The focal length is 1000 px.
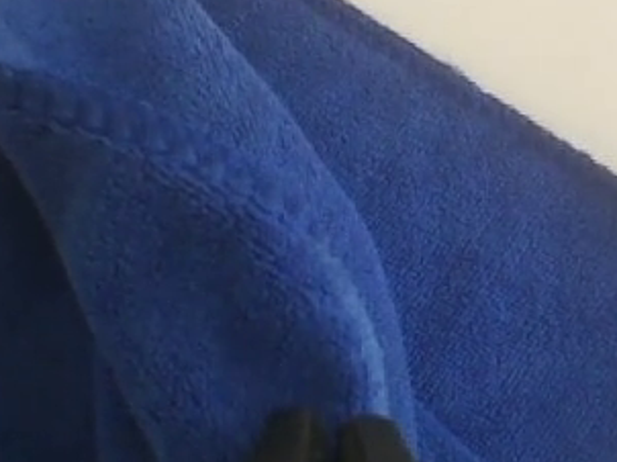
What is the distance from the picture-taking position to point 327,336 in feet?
0.397

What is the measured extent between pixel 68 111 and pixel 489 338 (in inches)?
4.46

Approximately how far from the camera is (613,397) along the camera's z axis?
215 mm

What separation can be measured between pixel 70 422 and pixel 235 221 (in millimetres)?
75

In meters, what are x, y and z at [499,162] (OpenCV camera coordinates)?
(0.043, -0.015, 0.224)

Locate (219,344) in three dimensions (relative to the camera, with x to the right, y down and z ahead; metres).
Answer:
(-0.011, 0.014, 0.125)

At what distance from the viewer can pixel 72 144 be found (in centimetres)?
13.7

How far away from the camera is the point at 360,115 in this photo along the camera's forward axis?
22.5 cm

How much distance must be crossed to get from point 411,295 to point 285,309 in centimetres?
9.6

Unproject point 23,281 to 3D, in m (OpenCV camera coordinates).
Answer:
(-0.052, 0.009, 0.187)

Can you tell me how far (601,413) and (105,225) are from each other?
0.415ft

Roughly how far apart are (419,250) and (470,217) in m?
0.014

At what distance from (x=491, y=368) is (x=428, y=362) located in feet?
0.047

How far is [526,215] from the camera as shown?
0.221 meters

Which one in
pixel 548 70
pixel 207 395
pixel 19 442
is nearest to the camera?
pixel 207 395

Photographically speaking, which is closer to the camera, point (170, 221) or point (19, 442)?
point (170, 221)

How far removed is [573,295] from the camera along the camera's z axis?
0.218 metres

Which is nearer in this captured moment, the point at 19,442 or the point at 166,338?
the point at 166,338

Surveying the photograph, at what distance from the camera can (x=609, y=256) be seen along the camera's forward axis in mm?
219

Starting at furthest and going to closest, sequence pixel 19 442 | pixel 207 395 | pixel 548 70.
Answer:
pixel 548 70 > pixel 19 442 > pixel 207 395

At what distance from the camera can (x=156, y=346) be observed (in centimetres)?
12.9

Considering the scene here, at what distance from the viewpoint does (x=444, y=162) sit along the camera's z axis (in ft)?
0.736

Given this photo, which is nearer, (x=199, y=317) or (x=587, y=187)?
(x=199, y=317)
